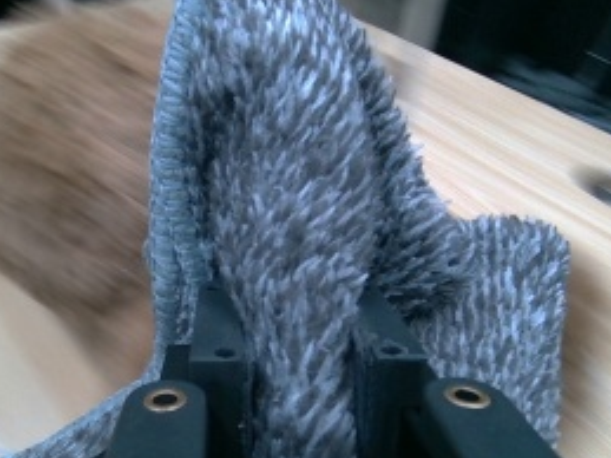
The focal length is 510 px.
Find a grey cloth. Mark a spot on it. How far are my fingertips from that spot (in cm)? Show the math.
Where the fingertips would meet: at (280, 308), depth ~ 11.2 cm
Grey cloth: at (298, 211), depth ~ 9.3 cm
Forward = object depth - fingertip depth = 9.3 - 11.2 = -1.9 cm
Right of the fingertips ~ 0.2 cm
Down from the fingertips ~ -1.9 cm
Distance = sqrt(forward**2 + right**2 + down**2) = sqrt((-1.9)**2 + 0.2**2 + (-1.9)**2) = 2.7 cm
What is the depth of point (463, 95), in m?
0.503
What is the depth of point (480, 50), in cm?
182.4
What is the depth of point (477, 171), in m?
0.414
